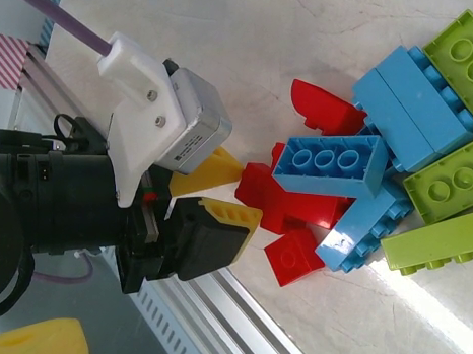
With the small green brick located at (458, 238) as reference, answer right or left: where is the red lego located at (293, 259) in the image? left
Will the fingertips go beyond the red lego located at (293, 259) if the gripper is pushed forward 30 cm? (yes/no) yes
